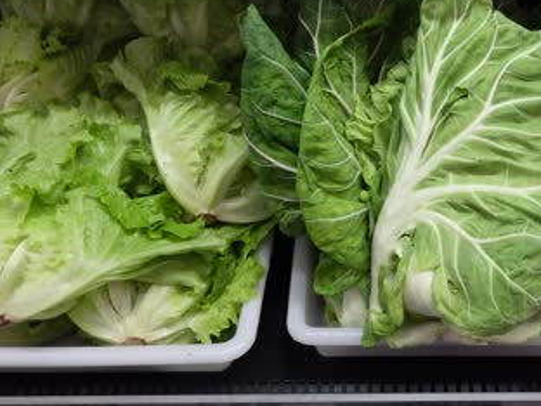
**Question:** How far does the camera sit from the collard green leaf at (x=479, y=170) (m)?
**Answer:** Approx. 0.905 m

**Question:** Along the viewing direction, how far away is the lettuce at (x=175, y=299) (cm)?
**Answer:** Approx. 100.6 cm

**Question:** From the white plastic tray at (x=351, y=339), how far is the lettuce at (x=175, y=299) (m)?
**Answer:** Approx. 0.163 m

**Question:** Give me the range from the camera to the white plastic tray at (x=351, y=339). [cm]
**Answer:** Approx. 98.4 cm

